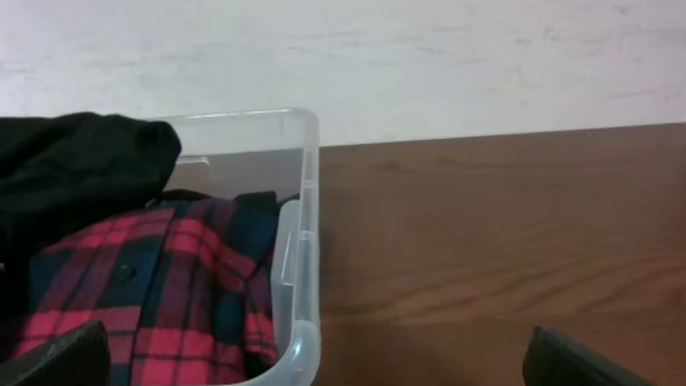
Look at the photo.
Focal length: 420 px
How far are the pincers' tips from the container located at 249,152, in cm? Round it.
28
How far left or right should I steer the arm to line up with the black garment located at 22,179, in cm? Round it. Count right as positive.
-19
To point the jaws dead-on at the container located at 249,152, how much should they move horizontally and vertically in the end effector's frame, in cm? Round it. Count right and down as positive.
-6, 4
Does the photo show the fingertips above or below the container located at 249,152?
below
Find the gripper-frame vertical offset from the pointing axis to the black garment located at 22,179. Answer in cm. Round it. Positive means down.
3
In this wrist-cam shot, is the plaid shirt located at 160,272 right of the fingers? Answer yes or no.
no
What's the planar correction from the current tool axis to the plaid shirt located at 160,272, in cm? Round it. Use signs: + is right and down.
-8, 5
